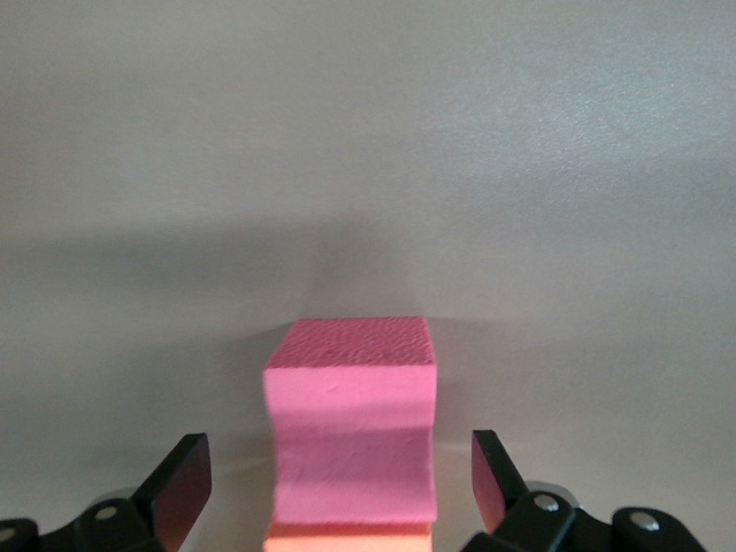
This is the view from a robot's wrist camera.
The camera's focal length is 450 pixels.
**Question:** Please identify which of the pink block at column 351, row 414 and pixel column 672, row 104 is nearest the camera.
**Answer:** The pink block at column 351, row 414.

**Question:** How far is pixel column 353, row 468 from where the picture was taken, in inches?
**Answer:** 6.0 in.

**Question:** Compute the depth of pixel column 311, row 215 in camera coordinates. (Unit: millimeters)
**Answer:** 197 mm.

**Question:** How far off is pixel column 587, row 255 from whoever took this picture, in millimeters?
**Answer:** 195 mm.

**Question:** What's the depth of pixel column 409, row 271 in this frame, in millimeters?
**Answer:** 200 mm.

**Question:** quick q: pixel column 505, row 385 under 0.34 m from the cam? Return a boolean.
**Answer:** True

